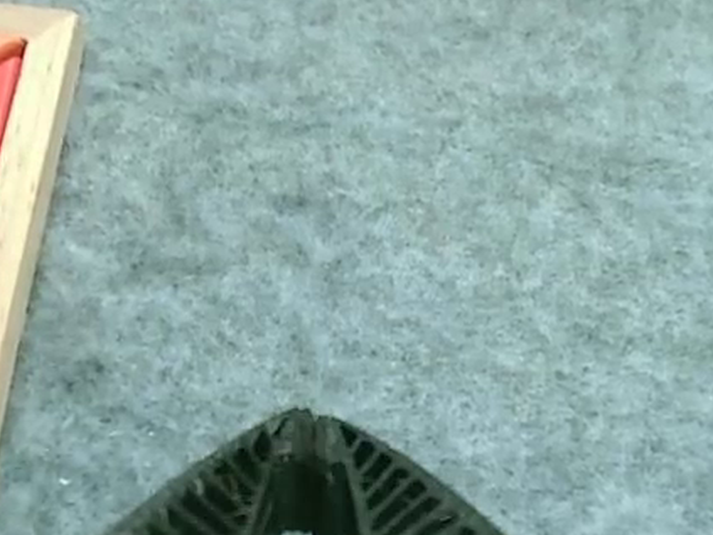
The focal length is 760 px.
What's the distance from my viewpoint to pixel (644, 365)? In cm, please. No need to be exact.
Roughly 17cm from the viewpoint.

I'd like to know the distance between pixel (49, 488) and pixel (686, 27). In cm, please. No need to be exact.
Close to 20cm.

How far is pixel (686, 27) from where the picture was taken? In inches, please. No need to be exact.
About 8in.

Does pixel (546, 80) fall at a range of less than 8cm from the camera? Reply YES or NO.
NO.

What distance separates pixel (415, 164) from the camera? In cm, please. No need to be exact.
Pixel (415, 164) sits about 19cm away.

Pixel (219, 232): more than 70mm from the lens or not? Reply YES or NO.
YES.

